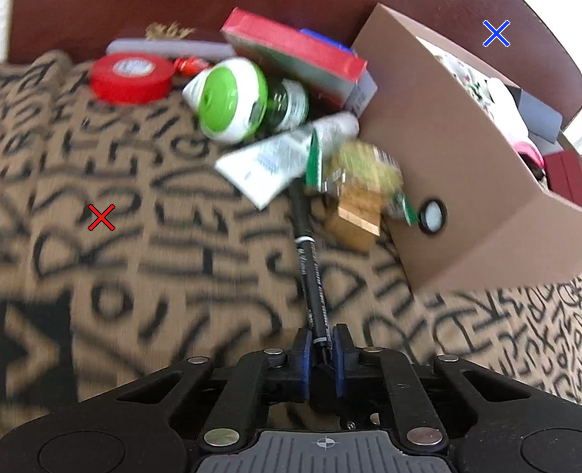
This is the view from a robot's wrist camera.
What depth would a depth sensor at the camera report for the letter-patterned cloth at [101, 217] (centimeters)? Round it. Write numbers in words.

seventeen centimetres

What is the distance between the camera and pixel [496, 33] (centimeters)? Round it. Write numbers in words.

thirty-three centimetres

